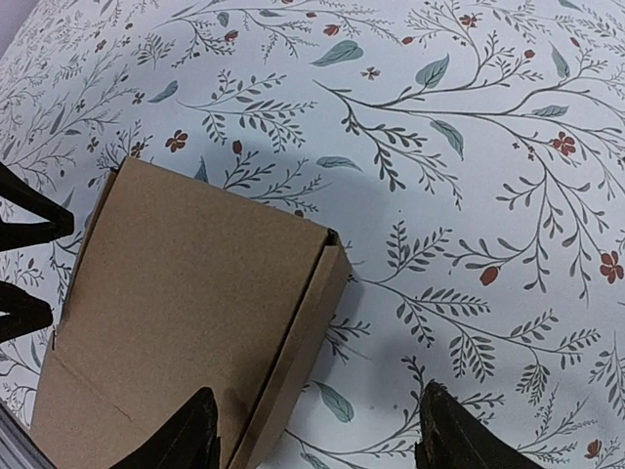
* **the point at (x=431, y=97) distance from lens:** 0.175 m
* **farther one between the point at (x=156, y=153) and the point at (x=70, y=49):** The point at (x=70, y=49)
* **closer: the point at (x=83, y=314) or the point at (x=401, y=270):** The point at (x=83, y=314)
* **the point at (x=251, y=176) distance from viewpoint:** 0.186 m
* **the point at (x=63, y=403) camera depth:** 0.110 m
* **the point at (x=156, y=153) to the point at (x=401, y=270) straight line:** 0.174 m
